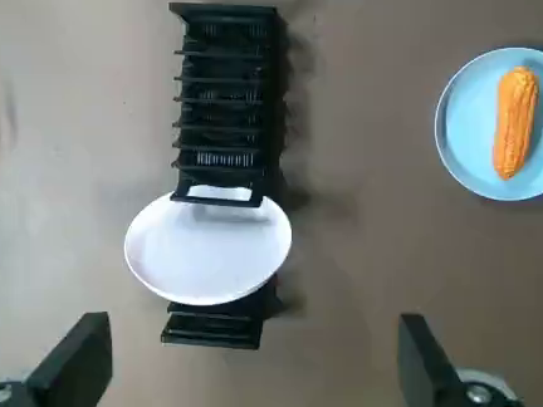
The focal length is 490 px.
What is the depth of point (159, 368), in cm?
67.1
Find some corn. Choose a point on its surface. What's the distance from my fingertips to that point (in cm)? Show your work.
Where the fingertips would meet: at (257, 318), depth ~ 15.6 cm
Corn: at (512, 119), depth ~ 56.0 cm
Ahead = object depth - fingertip depth = 56.0 - 15.6 = 40.4 cm
Right of the fingertips ~ 27.2 cm
Down from the fingertips ~ -8.7 cm
Straight-line distance = sqrt(ahead**2 + right**2 + down**2) = sqrt(40.4**2 + 27.2**2 + (-8.7)**2) = 49.5 cm
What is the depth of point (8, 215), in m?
0.662
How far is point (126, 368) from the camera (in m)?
0.675
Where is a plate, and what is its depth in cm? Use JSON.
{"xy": [464, 152], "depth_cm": 60.6}
